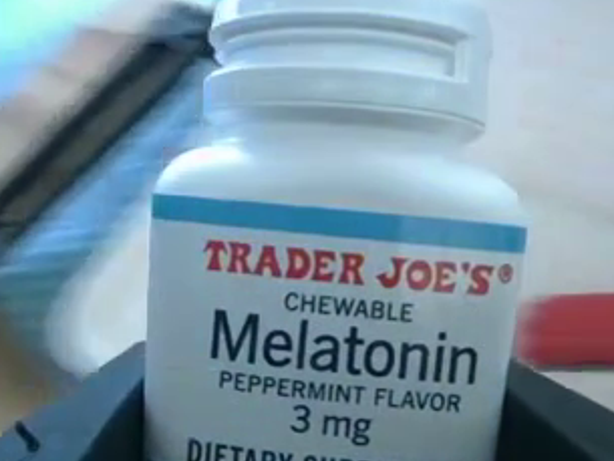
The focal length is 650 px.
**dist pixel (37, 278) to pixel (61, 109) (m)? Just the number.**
0.21

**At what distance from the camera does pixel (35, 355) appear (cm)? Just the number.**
50

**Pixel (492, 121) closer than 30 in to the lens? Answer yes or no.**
yes

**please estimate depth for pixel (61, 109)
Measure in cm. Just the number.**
63

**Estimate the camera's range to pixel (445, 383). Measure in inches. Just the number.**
3

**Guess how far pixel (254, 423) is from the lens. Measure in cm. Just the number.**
8

